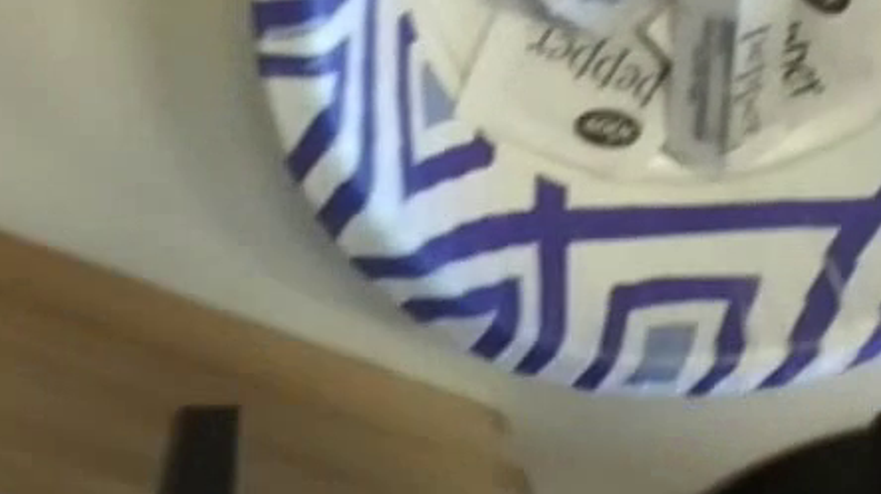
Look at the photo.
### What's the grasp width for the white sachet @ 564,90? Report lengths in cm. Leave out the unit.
2.2

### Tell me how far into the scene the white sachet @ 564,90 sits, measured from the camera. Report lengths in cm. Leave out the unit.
24.6

